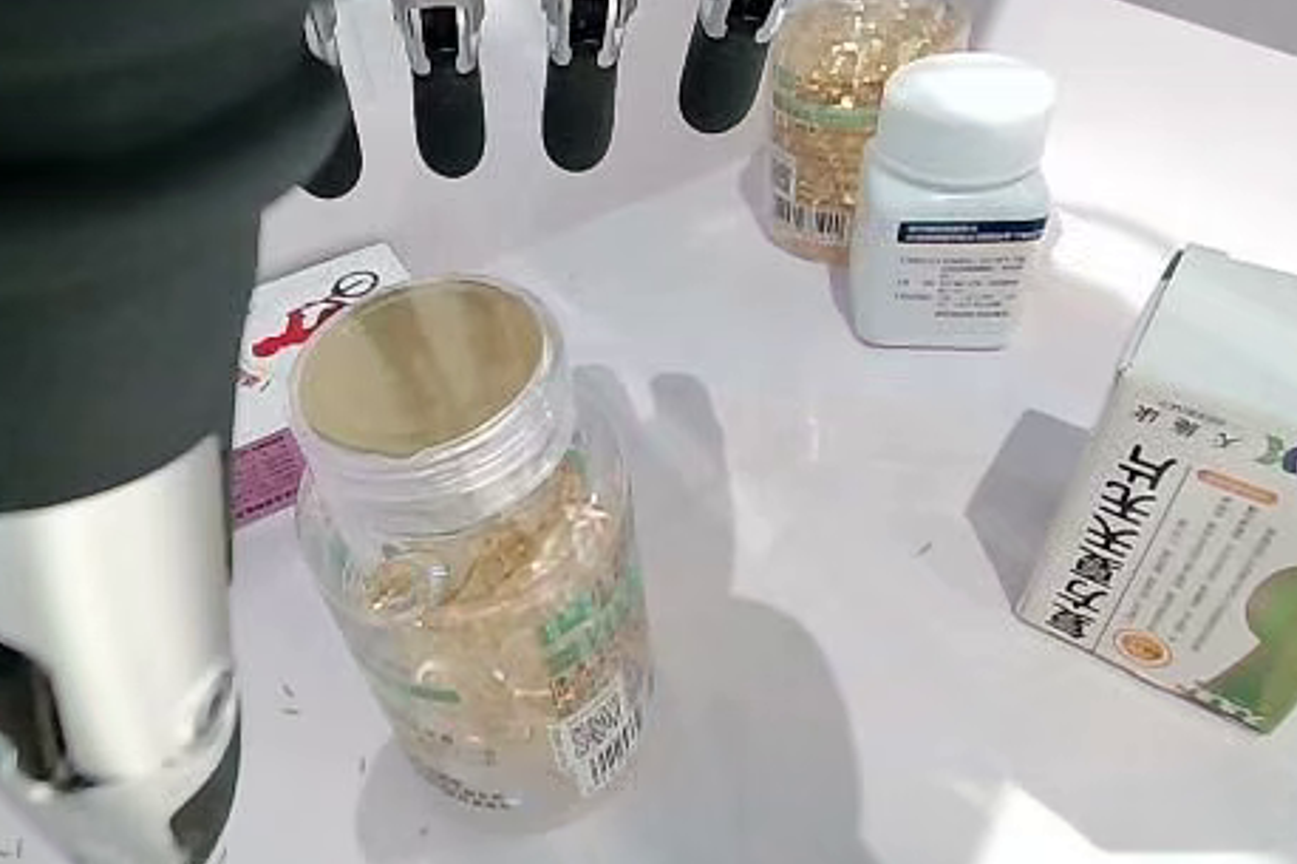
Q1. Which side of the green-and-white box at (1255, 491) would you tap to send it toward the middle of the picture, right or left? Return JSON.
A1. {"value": "right"}

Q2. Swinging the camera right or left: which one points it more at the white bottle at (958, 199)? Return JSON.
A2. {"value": "right"}

